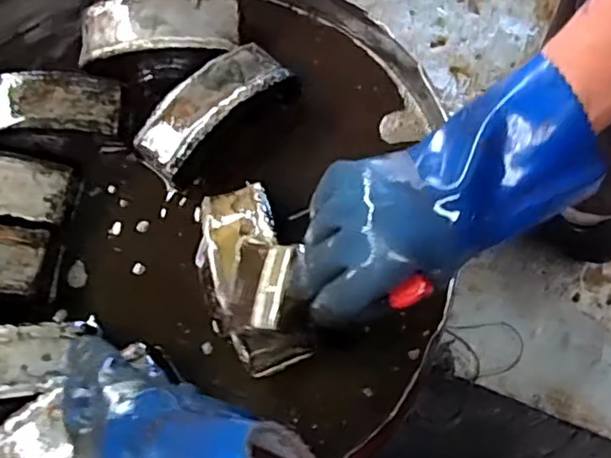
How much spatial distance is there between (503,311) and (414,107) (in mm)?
376

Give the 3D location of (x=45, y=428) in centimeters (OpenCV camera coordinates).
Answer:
(-19.2, 15.2, 48.2)

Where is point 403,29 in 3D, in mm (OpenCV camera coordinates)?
(172, -341, 1024)

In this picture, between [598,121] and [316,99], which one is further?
[316,99]

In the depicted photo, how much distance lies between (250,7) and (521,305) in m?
0.528

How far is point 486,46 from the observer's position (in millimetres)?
1008

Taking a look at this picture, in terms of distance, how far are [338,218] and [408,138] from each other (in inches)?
9.34

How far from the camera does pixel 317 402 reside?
51.4 centimetres

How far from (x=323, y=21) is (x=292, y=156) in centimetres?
15.7

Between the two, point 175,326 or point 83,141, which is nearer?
point 175,326

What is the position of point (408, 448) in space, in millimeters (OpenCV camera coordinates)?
(134, 285, 753)

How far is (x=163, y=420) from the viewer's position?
31.7 centimetres

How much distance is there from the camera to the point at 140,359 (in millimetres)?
512

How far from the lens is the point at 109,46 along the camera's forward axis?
61.6 centimetres

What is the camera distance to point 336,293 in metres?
0.382

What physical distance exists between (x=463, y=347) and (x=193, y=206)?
432 mm

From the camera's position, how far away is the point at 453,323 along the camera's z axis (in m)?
0.826

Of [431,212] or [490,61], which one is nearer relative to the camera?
[431,212]

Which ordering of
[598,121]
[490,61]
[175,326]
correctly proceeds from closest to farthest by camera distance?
[598,121], [175,326], [490,61]

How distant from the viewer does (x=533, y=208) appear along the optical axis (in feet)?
1.208

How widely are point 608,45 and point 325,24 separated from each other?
0.365 metres

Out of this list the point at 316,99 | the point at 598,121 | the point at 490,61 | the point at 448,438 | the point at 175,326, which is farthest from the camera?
the point at 490,61

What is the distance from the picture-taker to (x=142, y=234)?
1.956 ft
